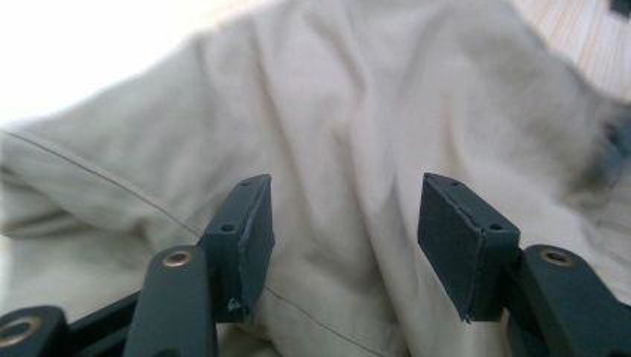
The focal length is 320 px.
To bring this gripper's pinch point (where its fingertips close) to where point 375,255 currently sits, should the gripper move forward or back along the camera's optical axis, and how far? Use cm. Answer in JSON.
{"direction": "forward", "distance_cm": 4.4}

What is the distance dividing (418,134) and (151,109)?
0.506 ft

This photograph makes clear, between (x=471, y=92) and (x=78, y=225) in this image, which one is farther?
(x=471, y=92)

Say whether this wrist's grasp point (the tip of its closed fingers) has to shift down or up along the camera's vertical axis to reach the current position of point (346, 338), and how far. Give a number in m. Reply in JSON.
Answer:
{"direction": "down", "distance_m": 0.057}

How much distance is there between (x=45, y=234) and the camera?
13.3cm

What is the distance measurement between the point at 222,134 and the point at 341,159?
0.066m

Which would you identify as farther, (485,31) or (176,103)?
(485,31)

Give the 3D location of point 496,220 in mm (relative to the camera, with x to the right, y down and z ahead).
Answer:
(40, 9, 72)

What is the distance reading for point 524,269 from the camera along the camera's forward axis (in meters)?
0.064

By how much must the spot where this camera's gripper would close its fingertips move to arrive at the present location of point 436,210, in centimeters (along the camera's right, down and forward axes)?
(2.4, 0.1, -2.4)

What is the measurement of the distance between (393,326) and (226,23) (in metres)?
0.200

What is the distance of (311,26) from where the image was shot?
22.0 centimetres

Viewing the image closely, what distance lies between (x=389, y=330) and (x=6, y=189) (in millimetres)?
165

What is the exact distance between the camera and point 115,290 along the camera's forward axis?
12.4cm

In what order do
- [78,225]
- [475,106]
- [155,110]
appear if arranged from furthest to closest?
[475,106] → [155,110] → [78,225]

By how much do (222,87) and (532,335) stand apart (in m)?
0.179

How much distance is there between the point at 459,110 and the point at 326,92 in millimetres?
92

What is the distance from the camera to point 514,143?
0.210 m

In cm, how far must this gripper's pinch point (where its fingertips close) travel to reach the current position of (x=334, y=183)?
5.7

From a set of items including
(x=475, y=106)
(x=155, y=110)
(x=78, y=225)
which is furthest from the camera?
(x=475, y=106)

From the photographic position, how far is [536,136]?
215mm

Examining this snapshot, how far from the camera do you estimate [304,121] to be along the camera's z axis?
18.4cm

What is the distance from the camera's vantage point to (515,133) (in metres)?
0.214

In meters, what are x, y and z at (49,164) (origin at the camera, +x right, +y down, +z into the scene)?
(-0.109, -0.006, 0.131)

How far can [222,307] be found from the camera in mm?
71

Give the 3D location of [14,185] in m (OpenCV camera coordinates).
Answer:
(-0.120, 0.003, 0.127)
